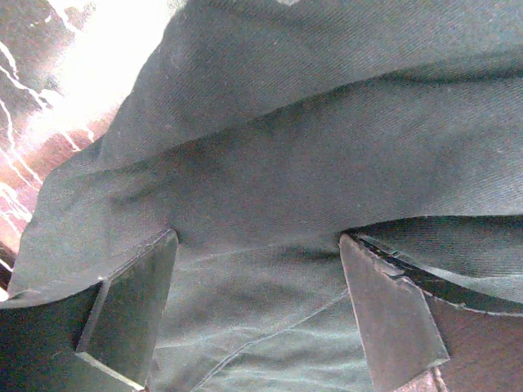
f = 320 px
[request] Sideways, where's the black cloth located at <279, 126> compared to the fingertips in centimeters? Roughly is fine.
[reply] right by 1 centimetre
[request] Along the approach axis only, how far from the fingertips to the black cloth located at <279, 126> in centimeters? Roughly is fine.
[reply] 3 centimetres
